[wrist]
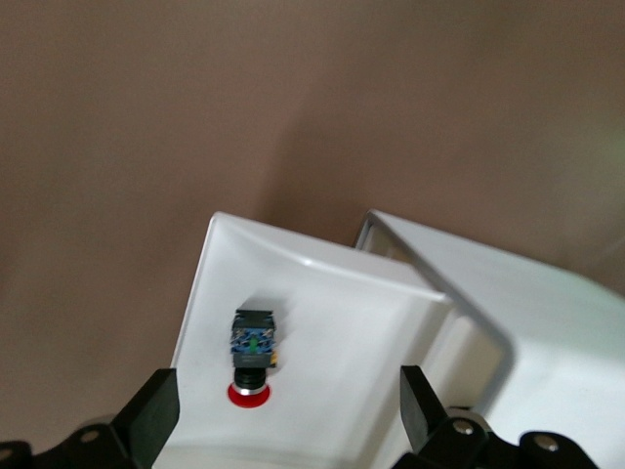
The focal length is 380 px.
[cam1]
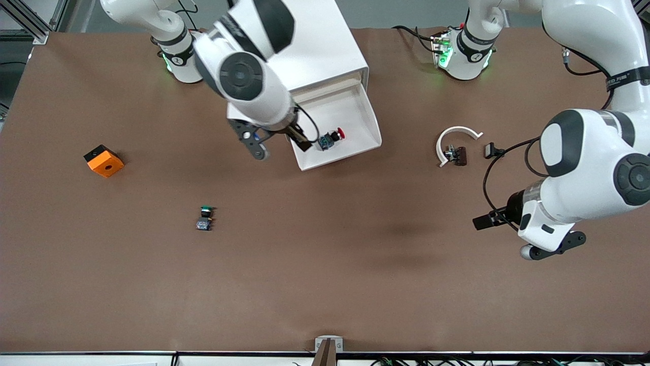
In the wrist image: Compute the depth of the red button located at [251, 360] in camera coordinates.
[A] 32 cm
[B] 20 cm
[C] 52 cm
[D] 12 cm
[A]
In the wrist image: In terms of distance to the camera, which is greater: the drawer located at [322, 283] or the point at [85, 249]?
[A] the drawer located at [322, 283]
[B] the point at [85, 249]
[B]
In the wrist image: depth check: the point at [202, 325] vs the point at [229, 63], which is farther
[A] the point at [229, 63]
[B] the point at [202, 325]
[A]
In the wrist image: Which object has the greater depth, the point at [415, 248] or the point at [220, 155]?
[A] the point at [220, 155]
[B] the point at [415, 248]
[A]
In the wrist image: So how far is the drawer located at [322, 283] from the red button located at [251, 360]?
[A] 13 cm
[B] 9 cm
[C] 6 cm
[B]
